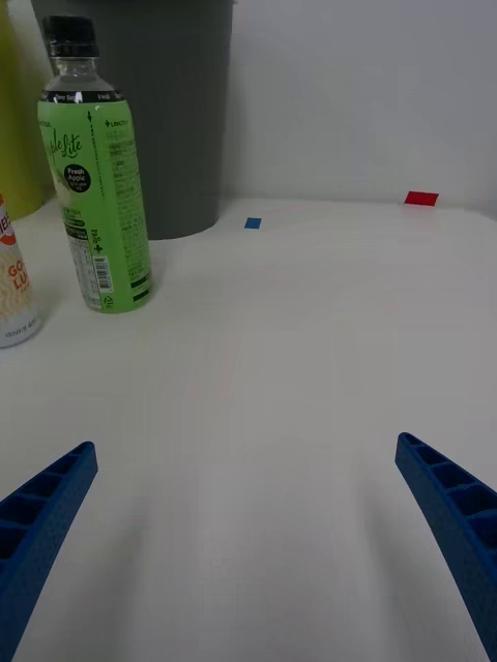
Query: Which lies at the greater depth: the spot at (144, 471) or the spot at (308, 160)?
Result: spot at (308, 160)
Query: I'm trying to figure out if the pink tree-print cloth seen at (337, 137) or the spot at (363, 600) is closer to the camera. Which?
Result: not in view
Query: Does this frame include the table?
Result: yes
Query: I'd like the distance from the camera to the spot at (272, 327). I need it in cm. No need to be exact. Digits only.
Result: 34
